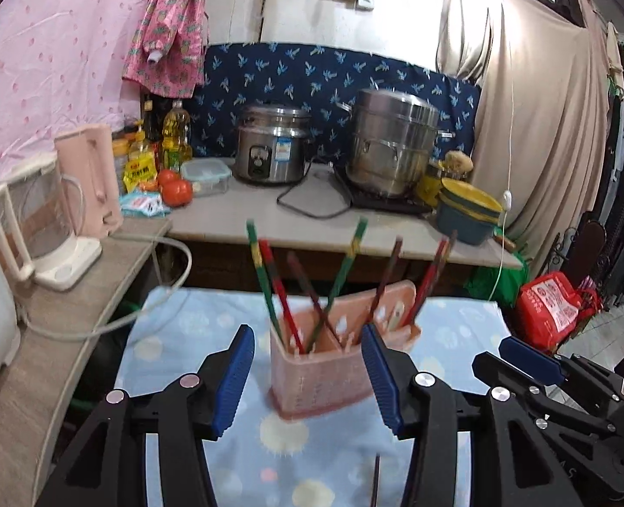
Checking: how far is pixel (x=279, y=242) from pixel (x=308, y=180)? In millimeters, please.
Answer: 441 mm
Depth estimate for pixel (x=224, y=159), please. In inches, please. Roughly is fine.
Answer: 42 in
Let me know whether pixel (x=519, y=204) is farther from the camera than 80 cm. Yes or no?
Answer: yes
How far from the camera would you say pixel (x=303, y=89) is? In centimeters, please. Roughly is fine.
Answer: 91 cm
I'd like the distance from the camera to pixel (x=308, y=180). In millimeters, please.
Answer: 962 mm
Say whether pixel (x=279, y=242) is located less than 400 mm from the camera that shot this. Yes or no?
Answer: no
